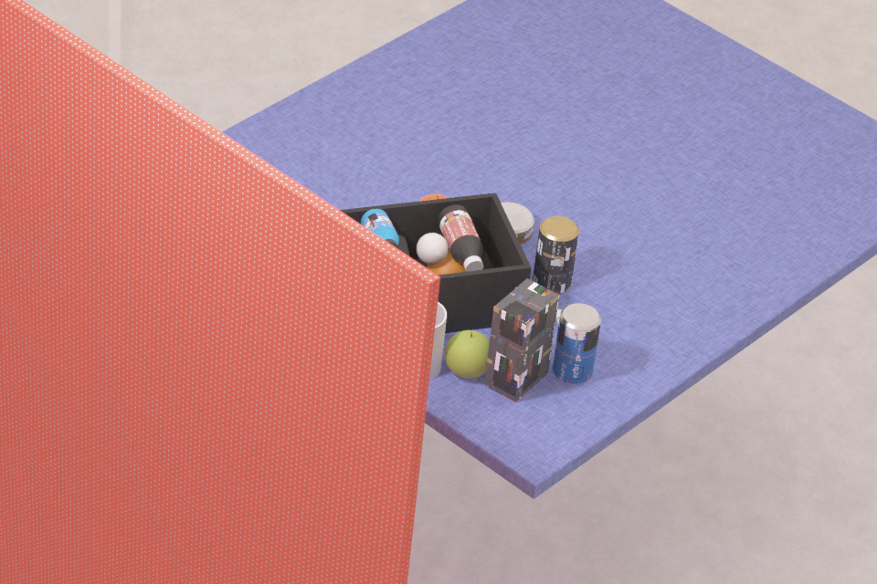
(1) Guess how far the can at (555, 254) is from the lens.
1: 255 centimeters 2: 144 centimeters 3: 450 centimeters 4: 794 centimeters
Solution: 3
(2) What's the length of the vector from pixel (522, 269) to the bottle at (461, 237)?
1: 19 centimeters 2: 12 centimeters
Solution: 2
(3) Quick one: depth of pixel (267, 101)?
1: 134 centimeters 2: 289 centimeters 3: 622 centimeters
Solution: 3
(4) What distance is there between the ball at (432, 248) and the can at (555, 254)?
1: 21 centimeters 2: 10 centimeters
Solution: 1
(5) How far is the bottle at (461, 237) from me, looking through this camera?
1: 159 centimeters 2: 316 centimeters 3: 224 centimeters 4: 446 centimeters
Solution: 4
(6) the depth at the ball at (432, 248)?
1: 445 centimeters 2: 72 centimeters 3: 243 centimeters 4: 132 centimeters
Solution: 1
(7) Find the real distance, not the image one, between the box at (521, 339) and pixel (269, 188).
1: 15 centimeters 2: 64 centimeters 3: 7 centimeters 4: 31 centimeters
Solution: 2
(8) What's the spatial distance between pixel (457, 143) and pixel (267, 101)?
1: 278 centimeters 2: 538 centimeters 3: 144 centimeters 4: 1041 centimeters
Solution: 3
